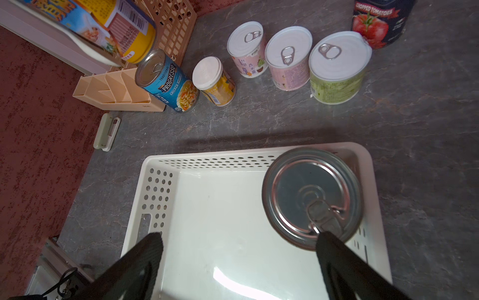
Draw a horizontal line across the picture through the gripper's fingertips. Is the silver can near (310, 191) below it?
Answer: No.
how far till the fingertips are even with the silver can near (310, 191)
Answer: 6 cm along the approach axis.
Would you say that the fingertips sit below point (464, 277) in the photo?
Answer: No.
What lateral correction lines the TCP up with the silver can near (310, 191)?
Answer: For the silver can near (310, 191): 7 cm right.
